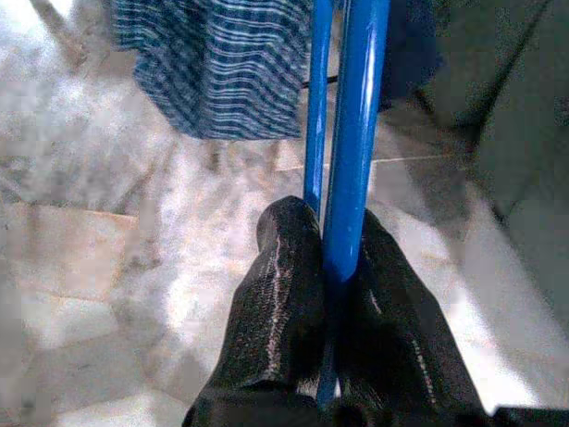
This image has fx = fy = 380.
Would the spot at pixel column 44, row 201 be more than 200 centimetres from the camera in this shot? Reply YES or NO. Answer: NO
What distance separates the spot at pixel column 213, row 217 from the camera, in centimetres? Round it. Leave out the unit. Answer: 88
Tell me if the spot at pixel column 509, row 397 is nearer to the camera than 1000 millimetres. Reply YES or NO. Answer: YES
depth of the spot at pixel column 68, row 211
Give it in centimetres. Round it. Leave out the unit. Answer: 88
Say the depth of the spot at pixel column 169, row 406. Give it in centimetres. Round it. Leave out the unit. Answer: 70
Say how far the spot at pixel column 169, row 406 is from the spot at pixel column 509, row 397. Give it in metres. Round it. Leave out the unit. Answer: 0.65
